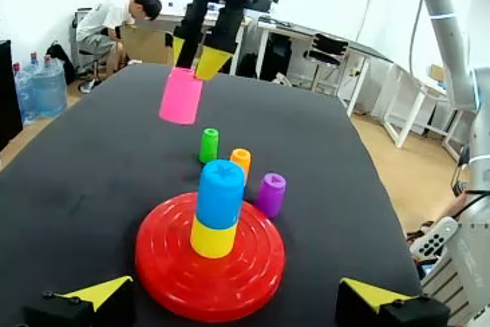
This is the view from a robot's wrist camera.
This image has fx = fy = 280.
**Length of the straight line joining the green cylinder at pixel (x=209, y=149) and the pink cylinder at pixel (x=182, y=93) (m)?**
0.173 m

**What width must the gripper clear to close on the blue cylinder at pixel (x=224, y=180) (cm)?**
4.0 cm

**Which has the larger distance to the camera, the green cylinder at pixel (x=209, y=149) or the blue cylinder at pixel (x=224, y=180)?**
the green cylinder

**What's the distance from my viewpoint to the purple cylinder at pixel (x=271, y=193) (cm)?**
36.7 cm

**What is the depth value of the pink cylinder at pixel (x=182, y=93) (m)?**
0.283 m

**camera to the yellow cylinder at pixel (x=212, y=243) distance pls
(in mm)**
279 mm

